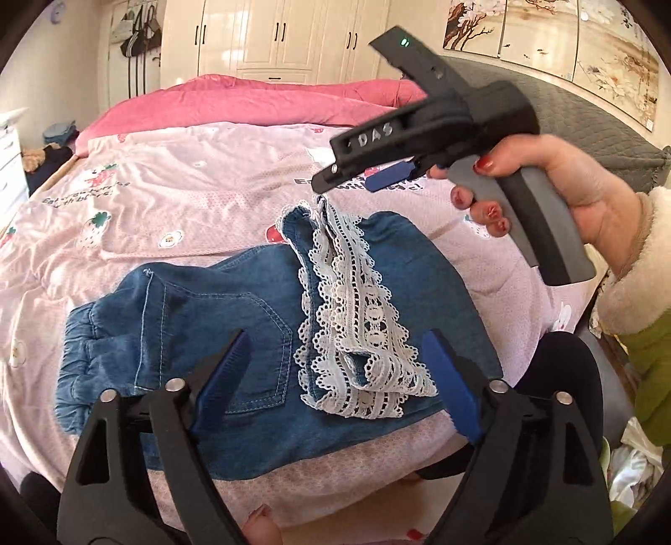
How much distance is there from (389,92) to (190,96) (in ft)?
2.806

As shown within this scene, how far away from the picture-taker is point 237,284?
0.211 meters

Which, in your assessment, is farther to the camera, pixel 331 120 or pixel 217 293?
pixel 331 120

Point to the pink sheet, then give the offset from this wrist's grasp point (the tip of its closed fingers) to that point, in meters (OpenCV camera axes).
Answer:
(188, 209), offset (-0.206, -0.117, 0.187)

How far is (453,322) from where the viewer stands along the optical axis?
206 mm

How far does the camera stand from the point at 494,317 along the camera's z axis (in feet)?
0.800

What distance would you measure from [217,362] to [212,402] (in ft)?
0.053

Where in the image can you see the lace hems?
(356, 348)

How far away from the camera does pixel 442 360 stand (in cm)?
8.8

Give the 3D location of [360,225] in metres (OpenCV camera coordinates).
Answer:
(0.027, -0.046, 0.278)

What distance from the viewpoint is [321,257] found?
0.720 feet

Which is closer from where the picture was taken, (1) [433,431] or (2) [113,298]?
(2) [113,298]

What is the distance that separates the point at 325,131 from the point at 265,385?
675mm

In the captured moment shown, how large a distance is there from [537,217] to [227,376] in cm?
18.1

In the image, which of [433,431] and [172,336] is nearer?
[172,336]

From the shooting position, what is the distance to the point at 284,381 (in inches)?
6.46

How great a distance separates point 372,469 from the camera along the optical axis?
0.151 meters

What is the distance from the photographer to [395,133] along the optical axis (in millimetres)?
123

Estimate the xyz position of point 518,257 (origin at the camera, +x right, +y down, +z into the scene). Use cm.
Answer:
(29.4, -1.7, 33.7)
